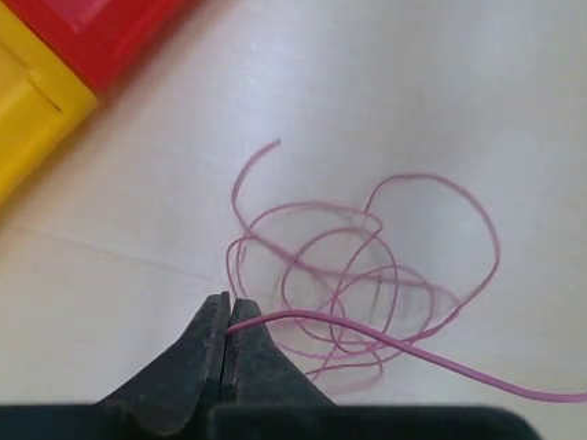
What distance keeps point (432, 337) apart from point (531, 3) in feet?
0.569

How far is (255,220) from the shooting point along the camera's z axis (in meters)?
0.262

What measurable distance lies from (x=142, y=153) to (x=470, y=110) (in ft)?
0.536

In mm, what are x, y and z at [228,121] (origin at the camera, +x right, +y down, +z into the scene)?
(-32, -49, 268)

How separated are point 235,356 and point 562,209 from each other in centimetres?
22.3

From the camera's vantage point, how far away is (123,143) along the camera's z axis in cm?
26.5

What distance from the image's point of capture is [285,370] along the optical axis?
0.301 feet

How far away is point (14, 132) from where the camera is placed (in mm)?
222

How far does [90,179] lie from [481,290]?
198mm

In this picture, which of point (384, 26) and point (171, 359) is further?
point (384, 26)

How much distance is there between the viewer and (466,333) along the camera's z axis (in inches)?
10.21

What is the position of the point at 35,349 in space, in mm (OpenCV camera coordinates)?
(-126, 63, 250)

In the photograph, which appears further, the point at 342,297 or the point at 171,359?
the point at 342,297

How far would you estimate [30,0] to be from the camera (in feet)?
0.677

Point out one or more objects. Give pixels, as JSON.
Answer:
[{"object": "thin pink wire", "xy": [360, 271]}]

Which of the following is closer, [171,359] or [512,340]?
[171,359]

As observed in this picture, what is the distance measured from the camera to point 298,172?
0.266 meters

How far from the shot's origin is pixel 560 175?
0.271m
